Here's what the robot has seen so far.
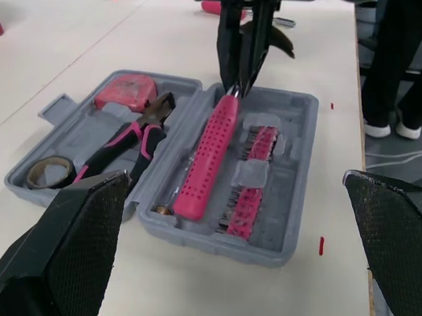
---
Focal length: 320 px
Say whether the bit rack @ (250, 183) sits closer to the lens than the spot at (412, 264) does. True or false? false
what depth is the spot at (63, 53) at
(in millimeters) 471 mm
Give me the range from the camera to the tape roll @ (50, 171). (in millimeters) 280 mm
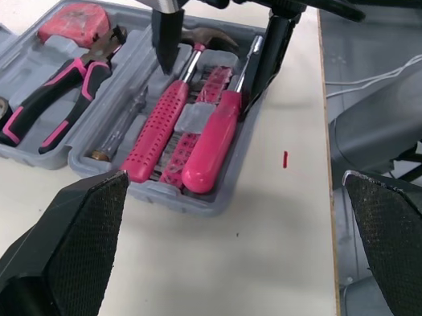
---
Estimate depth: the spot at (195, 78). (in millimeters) 285 mm
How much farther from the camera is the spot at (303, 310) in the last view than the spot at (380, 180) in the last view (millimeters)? 100 mm
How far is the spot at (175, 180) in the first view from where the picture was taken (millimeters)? 265 mm
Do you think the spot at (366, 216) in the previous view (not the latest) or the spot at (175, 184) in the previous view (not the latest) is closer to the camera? the spot at (366, 216) in the previous view (not the latest)
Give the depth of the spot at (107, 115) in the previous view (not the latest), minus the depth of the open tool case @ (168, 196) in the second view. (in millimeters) 125 mm
